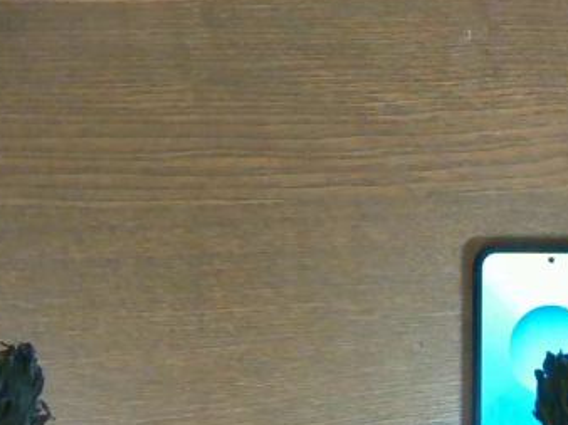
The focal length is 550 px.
Where's the phone relative to the claw, left or right?
Answer:
Right, that's it.
How far in front of the end effector tip, along its axis, is the phone?
Answer:
Estimated 15.5 cm.
